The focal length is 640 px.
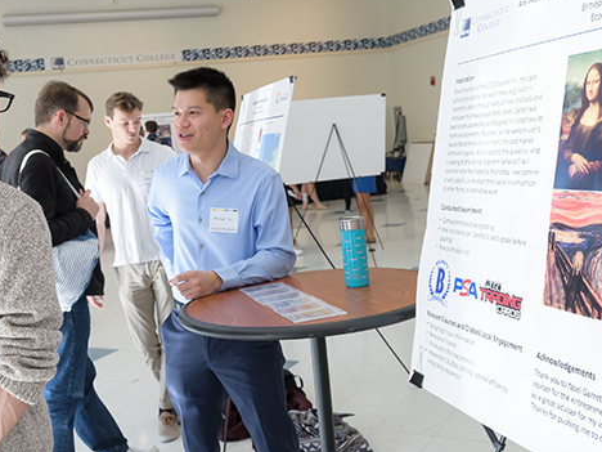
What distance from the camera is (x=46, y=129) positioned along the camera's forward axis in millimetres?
2480

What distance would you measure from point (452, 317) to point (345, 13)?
13.2 meters

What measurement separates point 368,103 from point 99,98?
26.5ft

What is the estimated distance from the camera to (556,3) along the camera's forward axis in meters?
0.98

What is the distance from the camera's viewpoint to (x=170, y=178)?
218cm

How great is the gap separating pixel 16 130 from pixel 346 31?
6.85 m

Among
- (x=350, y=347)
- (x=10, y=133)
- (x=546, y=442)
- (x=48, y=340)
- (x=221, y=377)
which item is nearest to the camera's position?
(x=546, y=442)

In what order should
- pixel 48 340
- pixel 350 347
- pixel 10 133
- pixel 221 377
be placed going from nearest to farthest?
pixel 48 340
pixel 221 377
pixel 350 347
pixel 10 133

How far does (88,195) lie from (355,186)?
465 cm

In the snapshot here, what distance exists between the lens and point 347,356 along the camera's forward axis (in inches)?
149

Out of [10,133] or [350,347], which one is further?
[10,133]

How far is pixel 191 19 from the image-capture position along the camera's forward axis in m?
12.7

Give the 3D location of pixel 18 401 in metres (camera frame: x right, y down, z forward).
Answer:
(-0.51, 0.31, 1.15)

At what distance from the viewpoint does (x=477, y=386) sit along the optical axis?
1.12 metres

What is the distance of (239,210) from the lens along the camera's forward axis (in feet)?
6.77

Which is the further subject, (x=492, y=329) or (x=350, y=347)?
(x=350, y=347)

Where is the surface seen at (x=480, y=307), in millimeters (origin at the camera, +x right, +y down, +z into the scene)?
(314, 142, 1118)

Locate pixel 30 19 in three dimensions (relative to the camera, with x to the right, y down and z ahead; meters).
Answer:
(-4.88, -3.71, 11.74)

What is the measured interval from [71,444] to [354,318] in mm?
1373

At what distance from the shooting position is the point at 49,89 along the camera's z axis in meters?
2.52

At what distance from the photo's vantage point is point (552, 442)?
3.19 ft

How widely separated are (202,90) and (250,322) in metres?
0.89
